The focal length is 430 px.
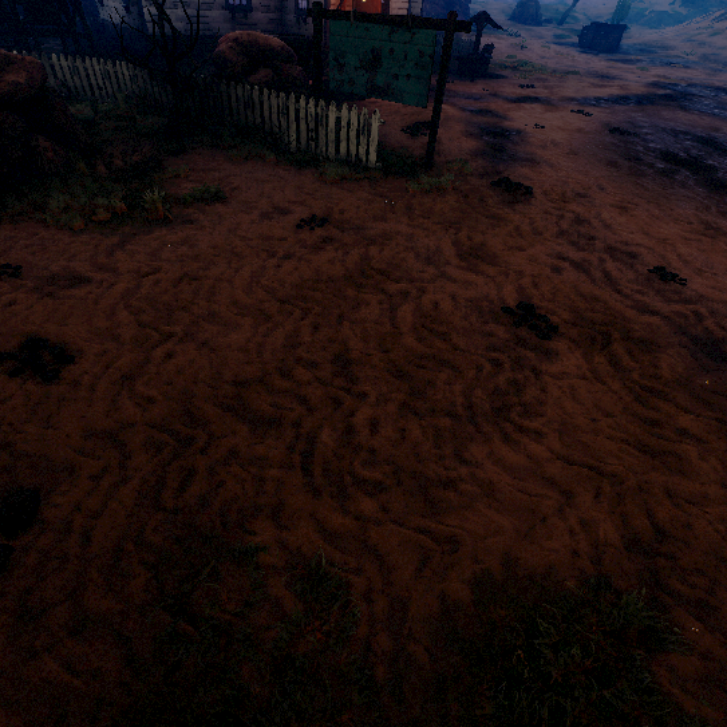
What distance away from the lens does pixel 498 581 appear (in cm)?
247

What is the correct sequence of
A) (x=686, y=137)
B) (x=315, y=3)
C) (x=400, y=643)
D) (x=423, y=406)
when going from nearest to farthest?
(x=400, y=643) < (x=423, y=406) < (x=315, y=3) < (x=686, y=137)

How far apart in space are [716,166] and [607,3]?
76.3 m

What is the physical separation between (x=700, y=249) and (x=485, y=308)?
13.4ft

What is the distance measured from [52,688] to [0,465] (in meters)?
1.60

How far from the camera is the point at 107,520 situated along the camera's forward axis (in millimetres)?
2576

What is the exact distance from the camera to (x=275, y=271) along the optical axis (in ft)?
17.0

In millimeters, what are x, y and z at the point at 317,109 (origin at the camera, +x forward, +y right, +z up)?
(8342, -881, 4830)

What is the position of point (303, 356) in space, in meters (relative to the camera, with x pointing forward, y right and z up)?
(3.95, -0.56, 0.06)

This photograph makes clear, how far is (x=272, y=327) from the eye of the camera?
14.1 feet

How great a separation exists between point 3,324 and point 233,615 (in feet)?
12.3

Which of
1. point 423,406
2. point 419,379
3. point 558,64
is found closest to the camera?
point 423,406

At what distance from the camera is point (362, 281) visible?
511 cm

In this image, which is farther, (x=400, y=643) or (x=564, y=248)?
(x=564, y=248)

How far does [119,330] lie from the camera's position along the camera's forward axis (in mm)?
4067

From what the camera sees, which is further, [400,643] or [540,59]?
[540,59]

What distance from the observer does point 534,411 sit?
3.61 metres

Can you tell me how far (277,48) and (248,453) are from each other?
34.0 feet

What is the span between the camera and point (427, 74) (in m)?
7.99

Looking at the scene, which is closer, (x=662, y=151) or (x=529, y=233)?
(x=529, y=233)

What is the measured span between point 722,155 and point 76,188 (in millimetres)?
14217

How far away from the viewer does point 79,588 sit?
89.7 inches

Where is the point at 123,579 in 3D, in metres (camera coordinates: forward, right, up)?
(2.33, -1.36, -1.22)
